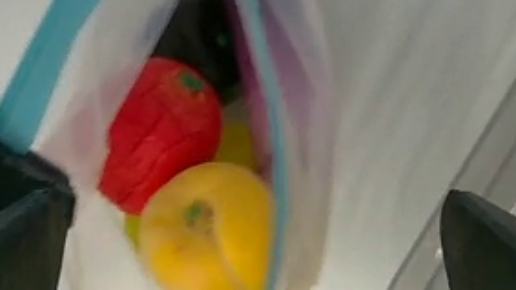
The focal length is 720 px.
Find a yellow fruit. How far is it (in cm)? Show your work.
Pixel: (203, 238)
Edge pixels: (156, 282), (270, 197)
Size in pixels = √((270 − 156)² + (282 − 197)²) = 142 px
True size ≈ 5.9 cm
Distance = focal length × true size ÷ size in pixels = 720 × 5.9 ÷ 142 = 29.9 cm
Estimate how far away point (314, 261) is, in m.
0.396
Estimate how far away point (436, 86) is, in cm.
38.6
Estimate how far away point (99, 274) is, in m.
0.422
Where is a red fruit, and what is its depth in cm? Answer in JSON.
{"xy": [155, 130], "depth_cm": 30.8}
